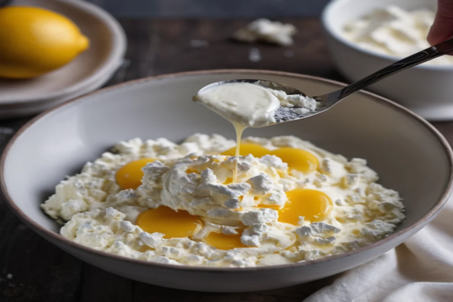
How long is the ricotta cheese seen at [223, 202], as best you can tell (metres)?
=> 0.189m.
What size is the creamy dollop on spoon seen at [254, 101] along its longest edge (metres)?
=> 0.068m.
